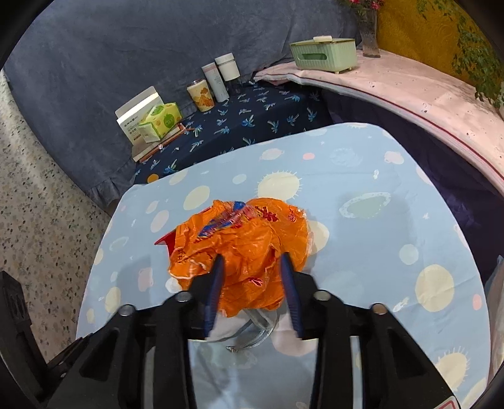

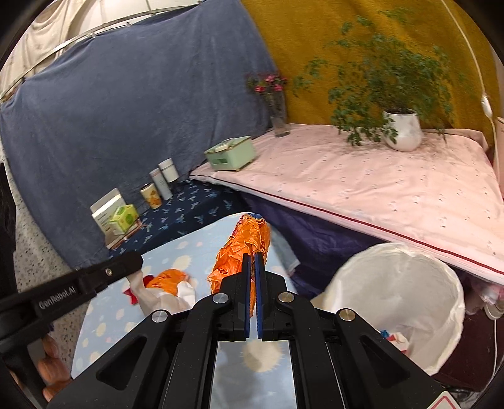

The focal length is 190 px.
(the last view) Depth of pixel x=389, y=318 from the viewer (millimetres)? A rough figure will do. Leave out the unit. 332
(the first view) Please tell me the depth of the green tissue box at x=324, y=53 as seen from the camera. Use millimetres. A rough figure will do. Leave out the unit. 398
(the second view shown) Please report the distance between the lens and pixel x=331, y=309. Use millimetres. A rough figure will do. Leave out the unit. 250
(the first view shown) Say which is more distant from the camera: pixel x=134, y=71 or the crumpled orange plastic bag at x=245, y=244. pixel x=134, y=71
